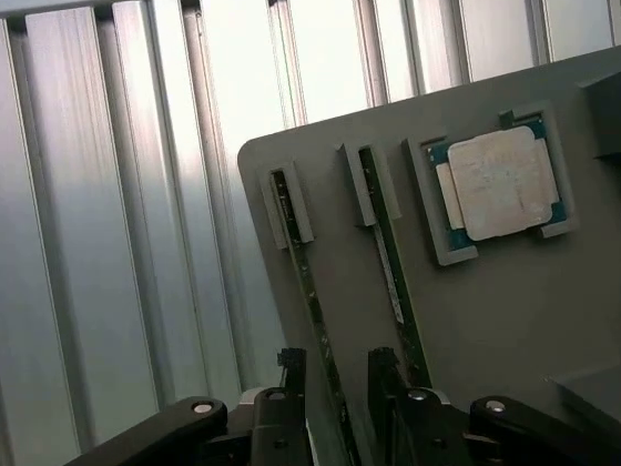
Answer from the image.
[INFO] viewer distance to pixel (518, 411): 10 cm
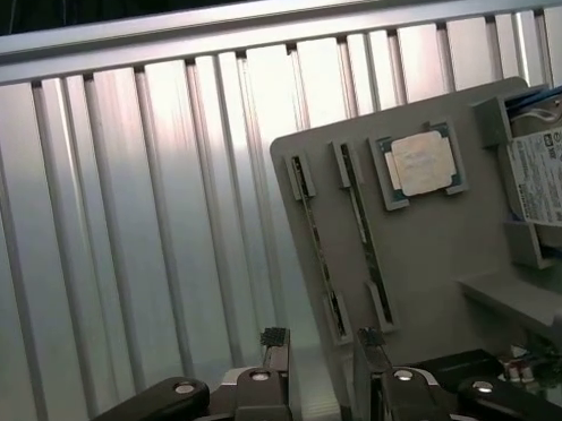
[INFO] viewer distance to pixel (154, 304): 36 cm
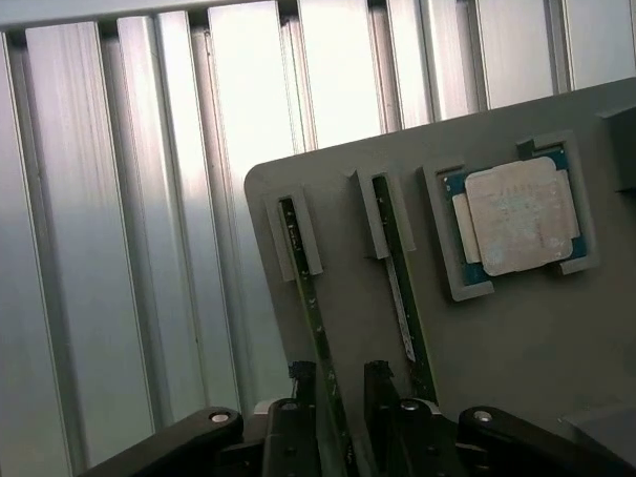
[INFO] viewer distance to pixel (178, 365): 19 cm
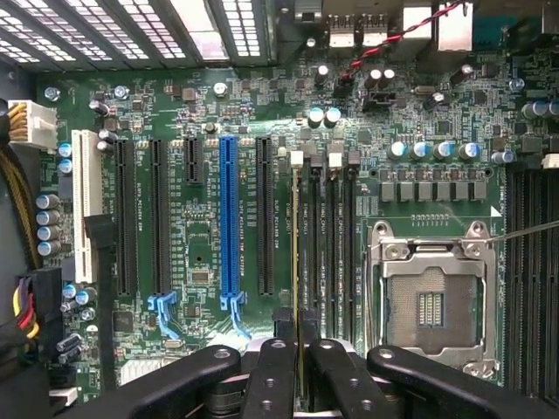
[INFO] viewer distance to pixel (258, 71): 20 cm
